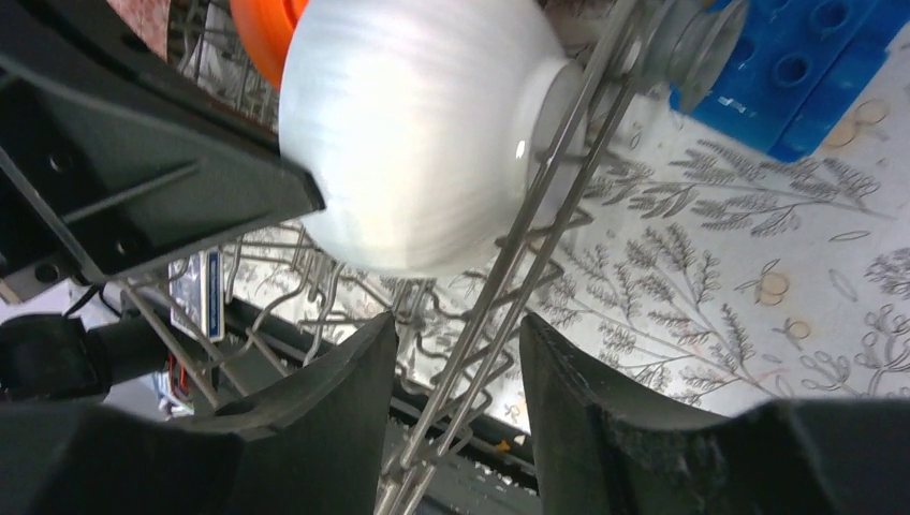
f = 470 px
how far left-right is the blue block relative to the hand
Give it in centimeters. right: 10.7 cm
State the lateral offset of the orange bowl at [266, 37] with respect to the gripper tips. Give it in centimeters. left: 8.6 cm
hand lined up w/ the white bowl at [430, 85] to within 3.5 cm? no
how much further does the gripper need to advance to be level with the blue block
Give it in centimeters. 5.6 cm
